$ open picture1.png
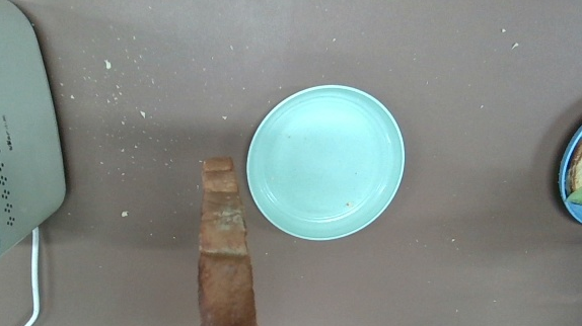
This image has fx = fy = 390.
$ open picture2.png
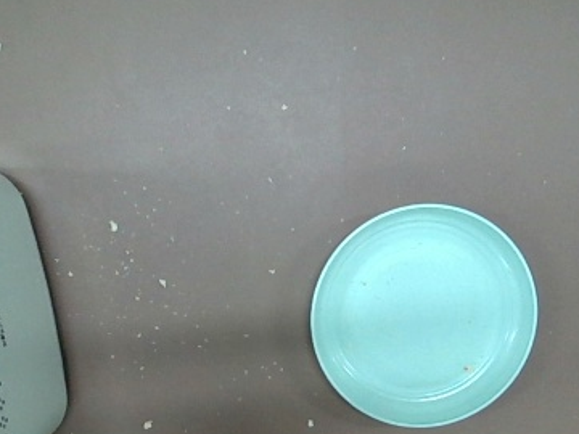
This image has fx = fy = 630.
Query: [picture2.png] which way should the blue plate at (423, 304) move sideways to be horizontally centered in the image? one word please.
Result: left
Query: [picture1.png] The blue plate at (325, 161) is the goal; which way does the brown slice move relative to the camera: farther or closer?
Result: farther
